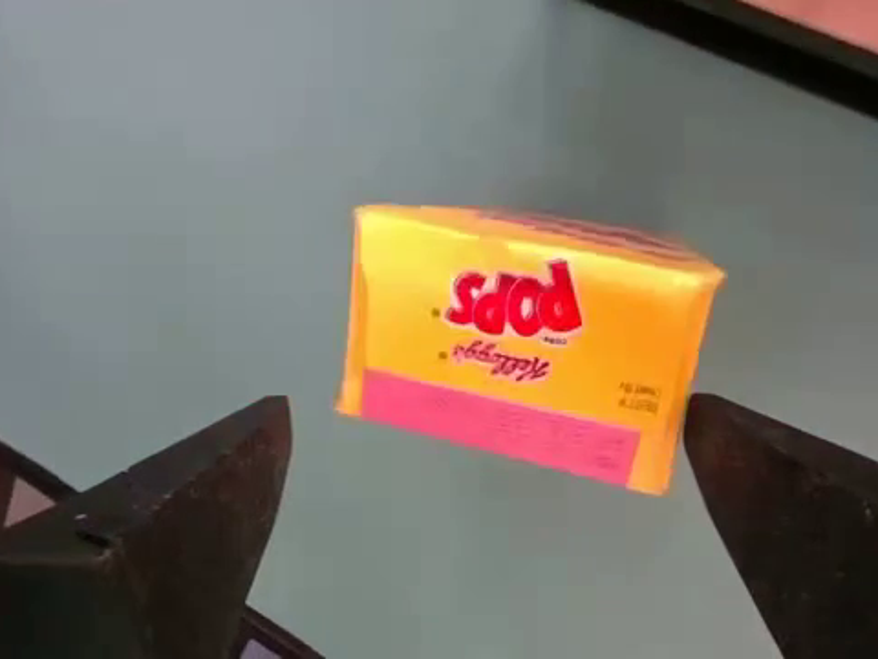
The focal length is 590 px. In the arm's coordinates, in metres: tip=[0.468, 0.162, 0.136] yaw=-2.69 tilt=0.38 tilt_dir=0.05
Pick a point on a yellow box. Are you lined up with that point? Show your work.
Yellow box: at (529, 317)
Spot straight below the gripper: (510, 422)
Error right in the image ≈ 0.003 m
Error up in the image ≈ 0.021 m
Image right, in the arm's axes = (cos(yaw), sin(yaw)) = (cos(-2.69), sin(-2.69)) = (-0.900, -0.436)
Image up, in the arm's axes = (-sin(yaw), cos(yaw)) = (0.436, -0.900)
Move = error right × image right + error up × image up = 0.003 × (-0.900, -0.436) + 0.021 × (0.436, -0.900) = (0.006, -0.020) m
New position = tip + move = (0.468, 0.162) + (0.006, -0.020) = (0.474, 0.142) m
Length of the move = √(0.006² + (-0.020)²) = 0.021 m
Lined up (within 0.02 m)? 0.021 ≥ 0.02, so no
